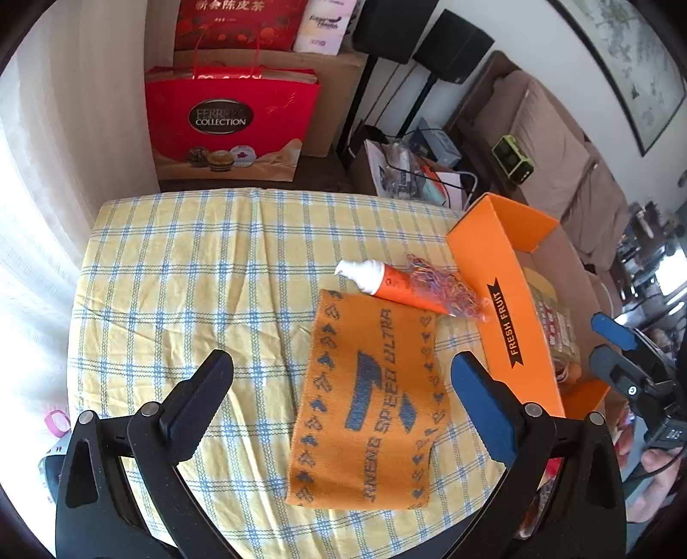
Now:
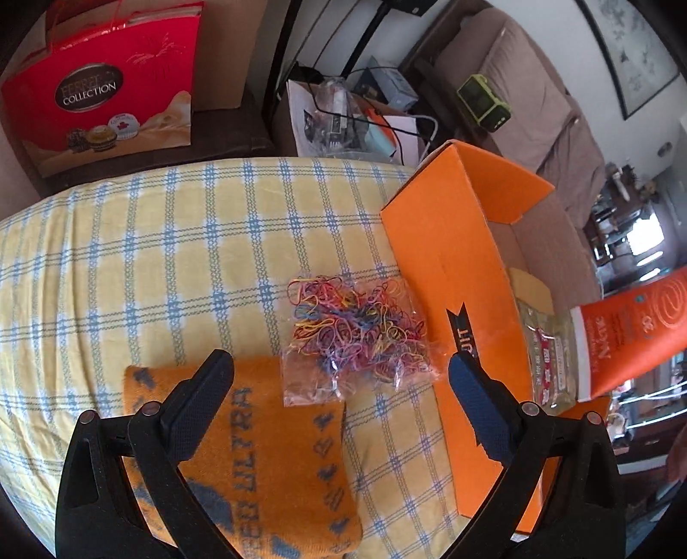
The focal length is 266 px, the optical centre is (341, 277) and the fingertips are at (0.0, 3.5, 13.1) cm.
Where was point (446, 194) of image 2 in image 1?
[485, 228]
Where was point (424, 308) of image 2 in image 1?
[474, 289]
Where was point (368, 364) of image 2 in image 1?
[447, 299]
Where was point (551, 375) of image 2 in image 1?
[555, 330]
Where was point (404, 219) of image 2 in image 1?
[460, 240]
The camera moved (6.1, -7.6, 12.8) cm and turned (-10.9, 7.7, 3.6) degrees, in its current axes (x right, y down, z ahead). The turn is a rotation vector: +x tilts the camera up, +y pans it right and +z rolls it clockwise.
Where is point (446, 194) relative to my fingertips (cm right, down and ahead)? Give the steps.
Same point in image 1: (485, 228)
Lens distortion: too large to triangulate
Depth ≈ 15.1 cm
Right of the camera ≈ 6.6 cm
Down from the camera ≈ -5.2 cm
From the fingertips = (right, down, depth) − fingertips = (6.6, -5.2, 15.1) − (0.0, 3.5, 13.1) = (6.6, -8.7, 2.0) cm
Would the fingertips close on that exact spot? no
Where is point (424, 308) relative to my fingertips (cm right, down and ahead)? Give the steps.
Same point in image 1: (474, 289)
Lens distortion: small
With the camera's turn undone = (474, 289) rotated by (10.9, -7.7, -3.6) degrees = (432, 232)
Disparity in y = 232 − 308 = -76 px
Pixels from centre = 232 − 277 = -45 px
Depth = (focal length × move down − pixels from centre × move ahead) / disparity = (266 × (-7.6) − (-45) × 12.8) / (-76) = (-2021.6 − (-576)) / (-76) = -1445.6 / (-76) = 19.0 cm
Right of the camera ≈ 6.2 cm
Down from the camera ≈ 2.3 cm
From the fingertips = (right, down, depth) − fingertips = (6.2, 2.3, 19.0) − (0.0, 3.5, 13.1) = (6.2, -1.2, 5.9) cm
Would the fingertips close on that exact spot? no
